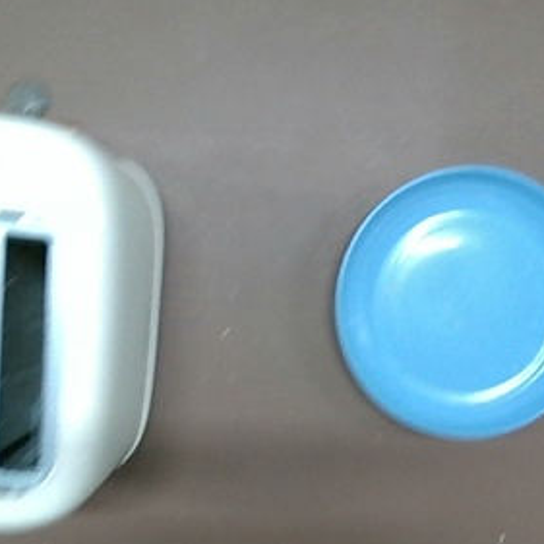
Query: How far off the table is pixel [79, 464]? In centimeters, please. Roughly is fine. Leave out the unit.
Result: 16
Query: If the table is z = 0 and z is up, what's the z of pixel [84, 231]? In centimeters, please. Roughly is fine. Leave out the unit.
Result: 16
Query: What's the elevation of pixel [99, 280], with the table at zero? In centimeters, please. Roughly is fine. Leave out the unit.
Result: 16
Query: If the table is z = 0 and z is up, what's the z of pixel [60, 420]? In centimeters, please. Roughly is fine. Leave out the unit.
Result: 16
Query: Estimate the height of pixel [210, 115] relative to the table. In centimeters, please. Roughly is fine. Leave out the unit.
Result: 0
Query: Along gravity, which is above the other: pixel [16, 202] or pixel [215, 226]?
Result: pixel [16, 202]
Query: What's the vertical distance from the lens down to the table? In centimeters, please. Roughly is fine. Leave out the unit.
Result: 56
